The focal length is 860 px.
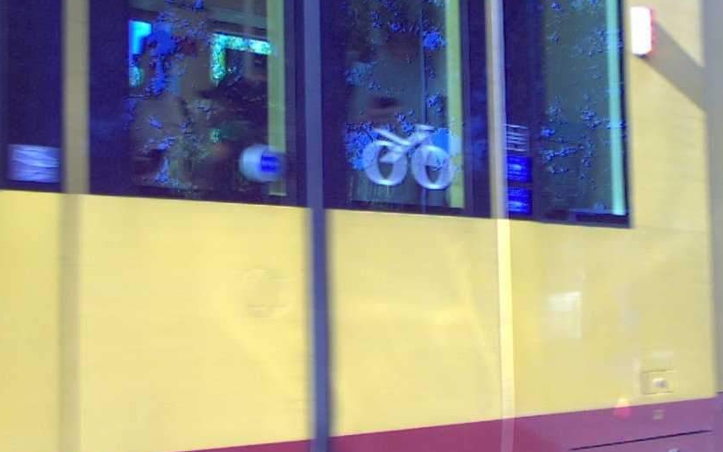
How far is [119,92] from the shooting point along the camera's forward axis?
2192 mm

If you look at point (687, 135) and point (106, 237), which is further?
point (687, 135)

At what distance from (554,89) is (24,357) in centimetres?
252

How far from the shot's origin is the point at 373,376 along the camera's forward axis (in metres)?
2.67

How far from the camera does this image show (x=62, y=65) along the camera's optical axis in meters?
2.13

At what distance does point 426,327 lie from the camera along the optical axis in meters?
2.81

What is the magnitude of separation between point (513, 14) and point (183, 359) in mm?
1738

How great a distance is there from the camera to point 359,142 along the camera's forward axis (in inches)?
122

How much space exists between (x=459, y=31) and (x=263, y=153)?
0.89 m

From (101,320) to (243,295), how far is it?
1.42 feet

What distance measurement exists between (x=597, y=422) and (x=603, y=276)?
20.7 inches

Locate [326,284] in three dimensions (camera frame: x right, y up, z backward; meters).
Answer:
(-0.11, -0.17, -2.60)

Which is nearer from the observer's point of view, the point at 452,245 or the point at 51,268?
the point at 51,268

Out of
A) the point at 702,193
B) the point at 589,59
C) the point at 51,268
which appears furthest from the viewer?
the point at 702,193

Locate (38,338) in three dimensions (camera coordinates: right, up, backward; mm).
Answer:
(-794, -265, -2023)

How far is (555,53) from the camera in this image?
3742mm

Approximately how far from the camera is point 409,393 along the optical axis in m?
2.75

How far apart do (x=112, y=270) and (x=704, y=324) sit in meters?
2.71

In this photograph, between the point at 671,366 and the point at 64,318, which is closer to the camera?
the point at 64,318

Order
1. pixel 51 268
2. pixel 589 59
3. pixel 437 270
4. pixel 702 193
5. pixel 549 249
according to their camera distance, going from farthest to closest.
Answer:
pixel 702 193 → pixel 589 59 → pixel 549 249 → pixel 437 270 → pixel 51 268

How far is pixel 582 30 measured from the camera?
3.67 metres

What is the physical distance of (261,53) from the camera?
2.50 meters

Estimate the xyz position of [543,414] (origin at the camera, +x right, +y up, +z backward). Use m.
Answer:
(0.63, -0.64, -3.11)
